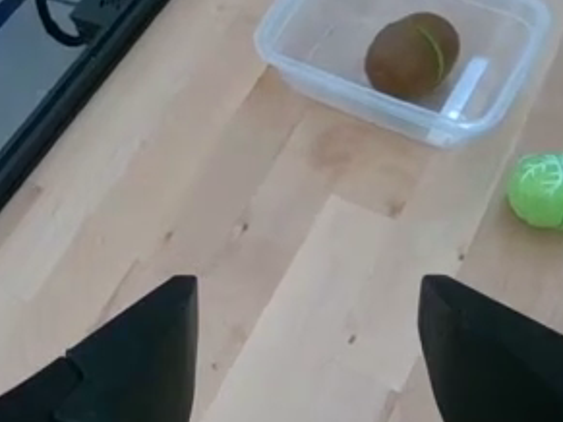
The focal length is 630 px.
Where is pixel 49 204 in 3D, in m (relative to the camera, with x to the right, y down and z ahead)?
(-0.165, -0.005, 0.438)

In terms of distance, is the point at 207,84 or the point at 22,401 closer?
the point at 22,401

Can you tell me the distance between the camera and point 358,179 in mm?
421

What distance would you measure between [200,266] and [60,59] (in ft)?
4.605

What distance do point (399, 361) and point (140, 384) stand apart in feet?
1.023

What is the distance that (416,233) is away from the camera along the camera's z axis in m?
0.398

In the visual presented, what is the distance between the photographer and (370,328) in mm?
374

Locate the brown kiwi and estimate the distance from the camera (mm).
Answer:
(411, 53), 405 mm

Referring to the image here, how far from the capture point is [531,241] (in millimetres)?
388

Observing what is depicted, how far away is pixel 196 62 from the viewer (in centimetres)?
48.2

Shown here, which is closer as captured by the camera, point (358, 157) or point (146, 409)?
point (146, 409)

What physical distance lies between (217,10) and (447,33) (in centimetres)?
19.0

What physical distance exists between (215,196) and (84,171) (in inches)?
4.01

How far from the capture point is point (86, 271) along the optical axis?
1.349 feet

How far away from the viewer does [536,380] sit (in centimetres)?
7.1

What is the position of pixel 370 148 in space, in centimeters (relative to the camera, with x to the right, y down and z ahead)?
(6.0, -4.3, 43.0)

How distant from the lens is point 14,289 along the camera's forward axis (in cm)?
41.1

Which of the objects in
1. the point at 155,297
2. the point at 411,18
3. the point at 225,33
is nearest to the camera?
the point at 155,297
